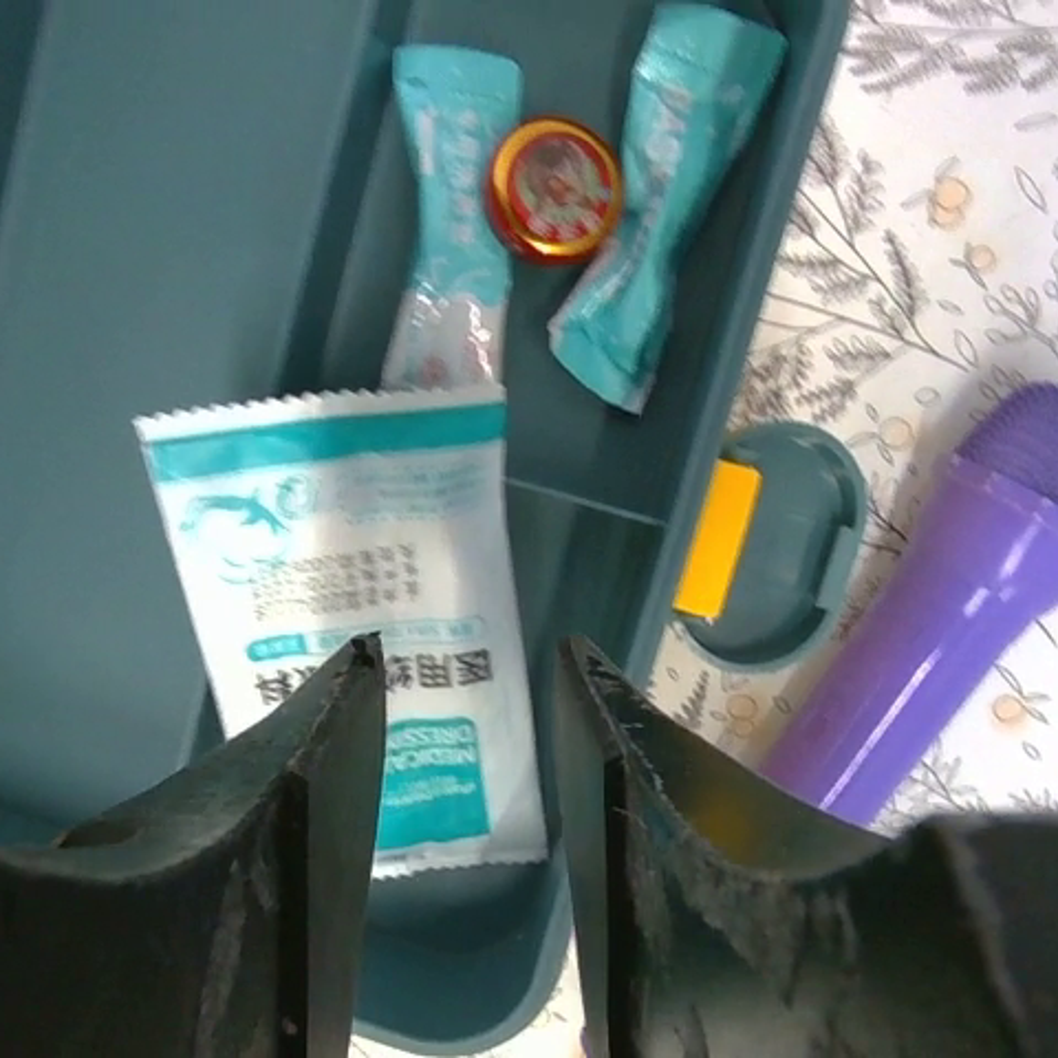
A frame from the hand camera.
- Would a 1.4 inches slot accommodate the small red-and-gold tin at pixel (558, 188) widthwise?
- Yes
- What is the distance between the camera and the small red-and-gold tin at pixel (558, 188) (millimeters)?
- 174 millimeters
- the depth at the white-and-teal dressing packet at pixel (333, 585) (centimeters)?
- 17.7 centimeters
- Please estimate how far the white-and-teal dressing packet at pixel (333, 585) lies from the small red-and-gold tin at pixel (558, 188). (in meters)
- 0.084 meters
